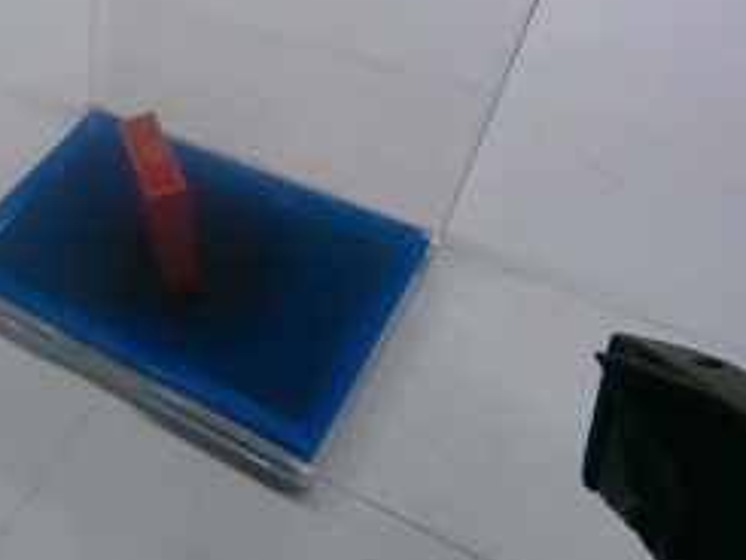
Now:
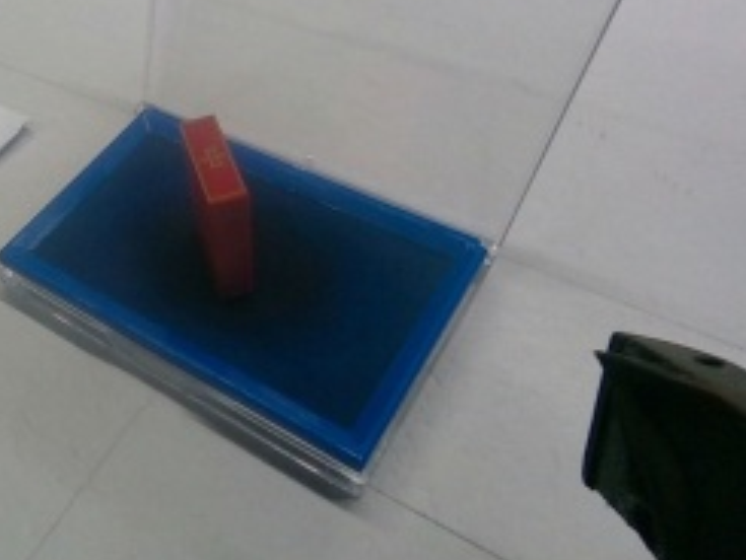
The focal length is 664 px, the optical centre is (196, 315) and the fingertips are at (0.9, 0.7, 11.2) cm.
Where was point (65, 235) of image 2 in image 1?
[11, 238]
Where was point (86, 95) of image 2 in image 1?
[33, 100]
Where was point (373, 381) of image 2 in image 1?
[319, 373]
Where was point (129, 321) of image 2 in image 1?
[77, 322]
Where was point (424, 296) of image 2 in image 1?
[369, 288]
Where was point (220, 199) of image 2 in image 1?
[159, 194]
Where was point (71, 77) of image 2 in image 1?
[17, 82]
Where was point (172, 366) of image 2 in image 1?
[121, 366]
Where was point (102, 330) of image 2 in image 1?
[50, 332]
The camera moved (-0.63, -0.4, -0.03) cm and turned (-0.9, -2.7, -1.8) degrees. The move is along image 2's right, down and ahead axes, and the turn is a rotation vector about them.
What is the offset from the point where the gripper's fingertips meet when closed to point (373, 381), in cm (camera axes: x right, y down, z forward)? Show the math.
Match in image 1: (319, 373)
Lens distortion: small
Without the rotation = (319, 373) rotated by (0.9, 2.7, 1.8) degrees = (350, 367)
Parallax in x = 350 - 373 = -23 px
Pixels from centre = 350 - 196 = 154 px
Depth = (focal length * move right - pixels from centre * move ahead) / parallax = (664 * (-0.63) - 154 * (-0.03)) / (-23) = (-418.32 - (-4.62)) / (-23) = -413.7 / (-23) = 18.0 cm
Right of the camera = (x - centre x) * depth / focal length = (373 - 196) * 18.0 / 664 = 4.8 cm
Down from the camera = (y - centre y) * depth / focal length = (381 - 315) * 18.0 / 664 = 1.8 cm
From the fingertips = (right, down, depth) - fingertips = (4.8, 1.8, 18.0) - (0.9, 0.7, 11.2) = (3.9, 1.1, 6.8) cm
Would closing now pinch that exact spot? no
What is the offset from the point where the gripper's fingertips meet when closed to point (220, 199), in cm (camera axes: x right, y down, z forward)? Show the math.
Match in image 1: (159, 194)
Lens distortion: small
Without the rotation = (159, 194) rotated by (0.9, 2.7, 1.8) degrees = (194, 183)
Parallax in x = 194 - 220 = -26 px
Pixels from centre = 194 - 196 = -2 px
Depth = (focal length * move right - pixels from centre * move ahead) / parallax = (664 * (-0.63) - (-2) * (-0.03)) / (-26) = (-418.32 - 0.06) / (-26) = -418.38 / (-26) = 16.1 cm
Right of the camera = (x - centre x) * depth / focal length = (220 - 196) * 16.1 / 664 = 0.6 cm
Down from the camera = (y - centre y) * depth / focal length = (199 - 315) * 16.1 / 664 = -2.8 cm
From the fingertips = (right, down, depth) - fingertips = (0.6, -2.8, 16.1) - (0.9, 0.7, 11.2) = (-0.3, -3.5, 4.9) cm
Would closing now pinch that exact spot? no
